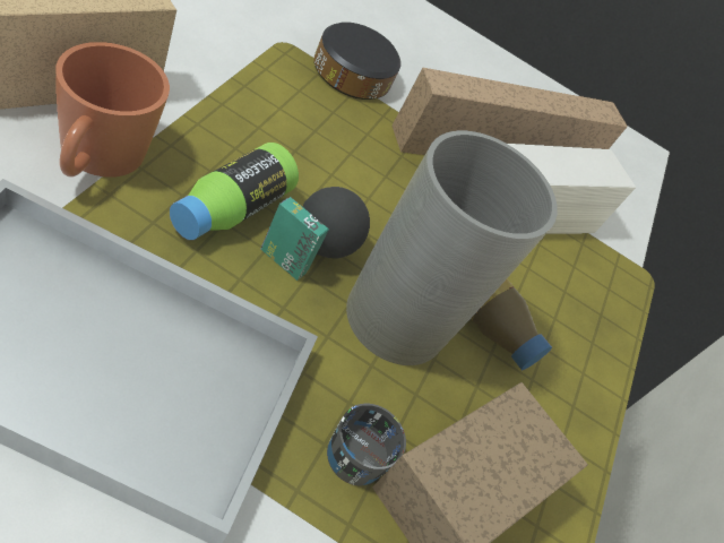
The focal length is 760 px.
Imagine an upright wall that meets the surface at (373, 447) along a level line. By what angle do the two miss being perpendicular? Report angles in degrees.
Approx. 0 degrees.

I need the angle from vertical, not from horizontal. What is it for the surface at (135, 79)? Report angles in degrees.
Approx. 6 degrees.

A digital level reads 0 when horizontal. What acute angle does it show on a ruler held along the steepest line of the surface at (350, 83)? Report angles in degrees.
Approx. 90 degrees.

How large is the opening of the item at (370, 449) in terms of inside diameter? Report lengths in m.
Approx. 0.04 m.

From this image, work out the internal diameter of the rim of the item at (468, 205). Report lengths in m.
Approx. 0.09 m.

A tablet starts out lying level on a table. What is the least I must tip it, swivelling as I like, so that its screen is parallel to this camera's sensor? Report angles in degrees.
Approx. 44 degrees.

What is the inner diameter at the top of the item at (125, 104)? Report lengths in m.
Approx. 0.07 m.

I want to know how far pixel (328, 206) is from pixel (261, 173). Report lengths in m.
Approx. 0.06 m.

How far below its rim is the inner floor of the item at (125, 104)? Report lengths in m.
Approx. 0.07 m.

